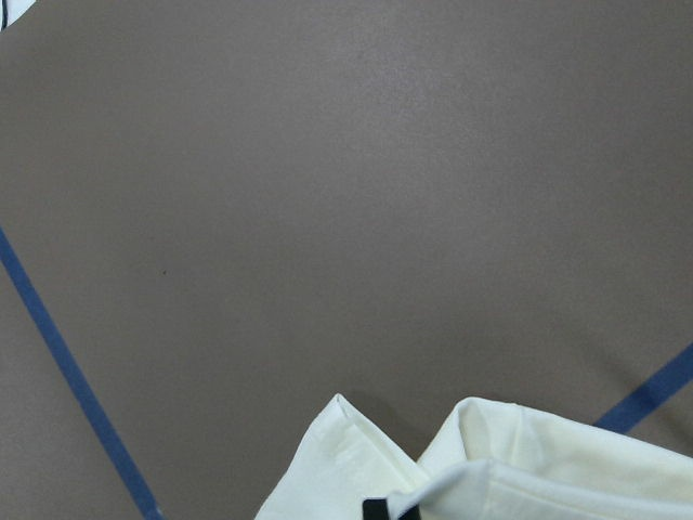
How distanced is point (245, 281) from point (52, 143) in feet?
0.53

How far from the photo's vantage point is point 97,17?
0.31m

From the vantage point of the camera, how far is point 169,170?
0.28 metres

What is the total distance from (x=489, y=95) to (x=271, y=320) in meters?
0.15

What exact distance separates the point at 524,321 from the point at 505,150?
79 millimetres

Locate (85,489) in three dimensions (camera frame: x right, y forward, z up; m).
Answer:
(-0.134, 0.255, -0.118)

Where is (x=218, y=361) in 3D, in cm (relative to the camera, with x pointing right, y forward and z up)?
(-6.5, 24.9, -5.1)

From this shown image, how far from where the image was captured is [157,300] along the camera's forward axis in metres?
0.27

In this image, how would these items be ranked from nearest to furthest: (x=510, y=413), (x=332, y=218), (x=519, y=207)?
(x=510, y=413) < (x=519, y=207) < (x=332, y=218)

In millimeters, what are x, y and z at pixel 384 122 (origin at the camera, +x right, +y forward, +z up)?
(18, 249, 67)

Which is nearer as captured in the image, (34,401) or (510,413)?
(510,413)

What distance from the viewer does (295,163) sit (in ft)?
0.85

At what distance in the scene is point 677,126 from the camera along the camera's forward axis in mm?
213

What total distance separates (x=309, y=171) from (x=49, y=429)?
0.643 feet

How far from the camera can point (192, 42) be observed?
11.45 inches

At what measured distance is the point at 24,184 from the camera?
305 mm

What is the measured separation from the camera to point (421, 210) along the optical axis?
0.774 ft

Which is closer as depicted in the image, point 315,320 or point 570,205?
point 570,205

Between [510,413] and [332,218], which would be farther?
[332,218]

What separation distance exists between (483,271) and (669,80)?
0.379 ft

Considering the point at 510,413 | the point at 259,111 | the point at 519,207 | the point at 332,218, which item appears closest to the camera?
the point at 510,413

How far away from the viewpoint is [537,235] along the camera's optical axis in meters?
0.22

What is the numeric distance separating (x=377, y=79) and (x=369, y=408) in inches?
6.36
